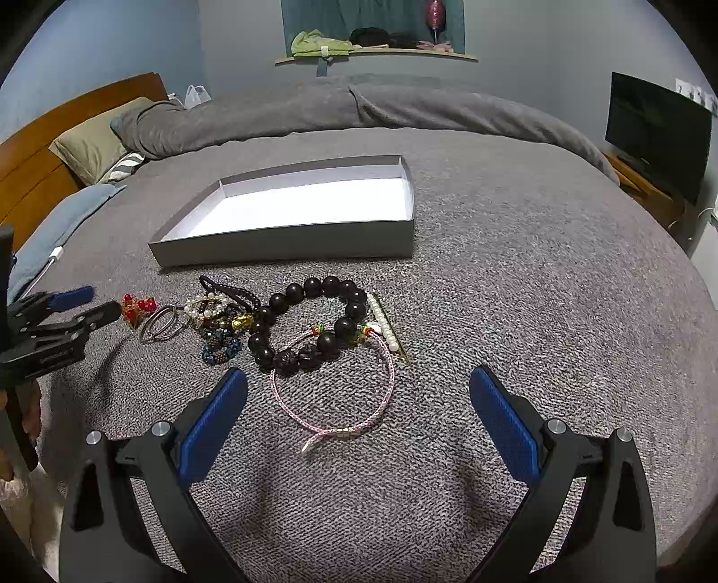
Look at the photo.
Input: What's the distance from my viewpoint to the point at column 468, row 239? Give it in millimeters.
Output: It's 249 mm away.
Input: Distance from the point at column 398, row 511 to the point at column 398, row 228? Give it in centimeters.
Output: Around 19.6 cm.
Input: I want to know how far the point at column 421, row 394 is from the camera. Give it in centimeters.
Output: Maybe 14.7 cm.
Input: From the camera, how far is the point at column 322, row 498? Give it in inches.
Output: 4.6 in from the camera.
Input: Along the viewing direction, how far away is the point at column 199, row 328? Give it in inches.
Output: Its depth is about 7.7 in.
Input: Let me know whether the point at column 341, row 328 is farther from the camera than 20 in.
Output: no
